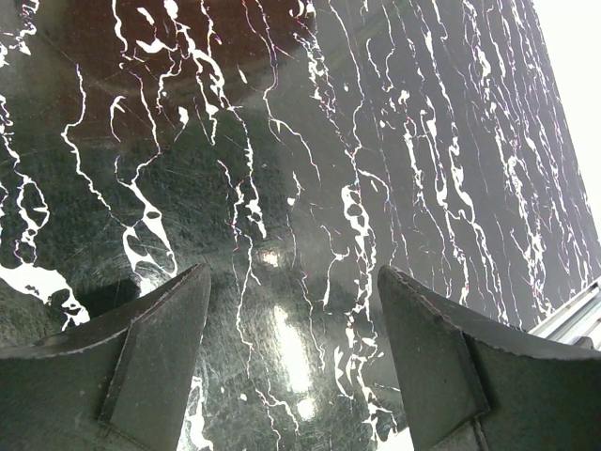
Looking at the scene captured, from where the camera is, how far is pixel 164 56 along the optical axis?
22.9cm

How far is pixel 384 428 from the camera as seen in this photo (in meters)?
0.280

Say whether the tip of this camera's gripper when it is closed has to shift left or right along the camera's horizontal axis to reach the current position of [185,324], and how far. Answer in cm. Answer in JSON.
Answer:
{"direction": "left", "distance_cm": 3.6}

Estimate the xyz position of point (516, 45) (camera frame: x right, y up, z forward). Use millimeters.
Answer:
(335, 287, 566)

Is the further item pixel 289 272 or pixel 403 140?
pixel 403 140

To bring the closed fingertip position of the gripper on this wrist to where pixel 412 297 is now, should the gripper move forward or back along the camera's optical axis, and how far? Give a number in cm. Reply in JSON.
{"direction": "back", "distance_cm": 3.6}

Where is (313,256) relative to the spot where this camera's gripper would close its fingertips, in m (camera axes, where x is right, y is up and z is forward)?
(0.010, -0.001, 0.120)

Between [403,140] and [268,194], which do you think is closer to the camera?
[268,194]

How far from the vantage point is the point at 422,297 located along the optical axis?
4.27 inches

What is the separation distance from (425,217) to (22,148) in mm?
314

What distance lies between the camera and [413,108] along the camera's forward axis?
376 mm

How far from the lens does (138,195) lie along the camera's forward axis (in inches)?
8.10

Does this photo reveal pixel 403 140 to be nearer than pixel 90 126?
No

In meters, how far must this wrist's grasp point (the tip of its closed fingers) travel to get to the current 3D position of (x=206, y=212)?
0.101

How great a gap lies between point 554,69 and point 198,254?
29.04 inches

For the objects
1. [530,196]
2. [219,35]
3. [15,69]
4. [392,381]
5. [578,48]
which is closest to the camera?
[15,69]

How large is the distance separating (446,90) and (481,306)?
0.245m

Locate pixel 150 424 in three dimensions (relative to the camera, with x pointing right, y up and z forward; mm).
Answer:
(-38, -49, 91)

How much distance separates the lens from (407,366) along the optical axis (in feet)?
0.388

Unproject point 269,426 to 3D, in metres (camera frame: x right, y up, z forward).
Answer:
(-0.021, -0.123, 0.227)

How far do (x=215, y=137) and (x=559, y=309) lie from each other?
50.9 centimetres

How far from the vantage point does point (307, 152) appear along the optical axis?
0.283 metres

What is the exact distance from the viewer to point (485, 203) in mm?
427

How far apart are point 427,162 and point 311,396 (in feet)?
0.829

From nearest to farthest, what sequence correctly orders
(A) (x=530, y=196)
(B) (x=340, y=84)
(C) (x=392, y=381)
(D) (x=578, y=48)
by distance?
(C) (x=392, y=381)
(B) (x=340, y=84)
(A) (x=530, y=196)
(D) (x=578, y=48)

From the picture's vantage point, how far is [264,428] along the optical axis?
0.225 meters

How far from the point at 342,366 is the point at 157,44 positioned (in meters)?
0.251
